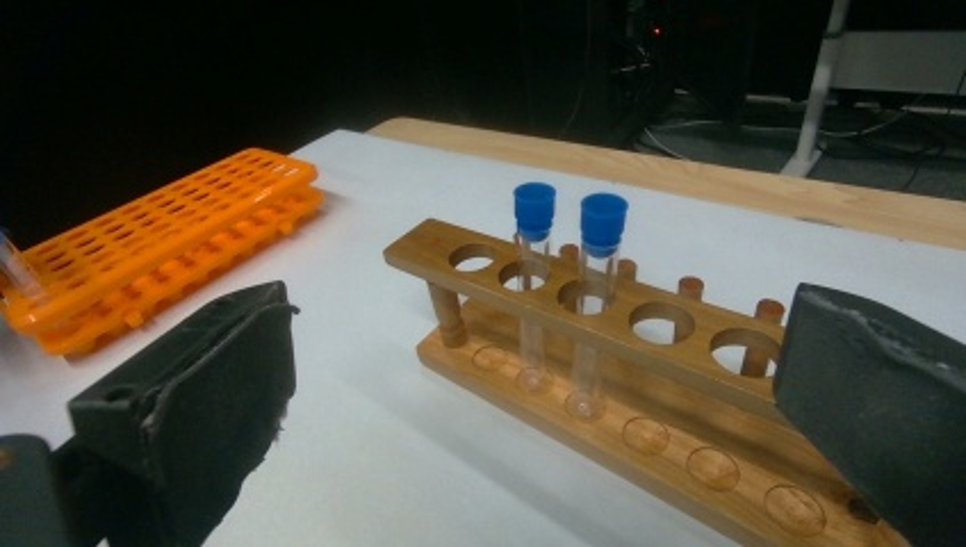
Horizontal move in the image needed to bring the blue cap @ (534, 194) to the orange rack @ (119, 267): left.
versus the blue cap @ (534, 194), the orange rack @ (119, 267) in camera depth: farther
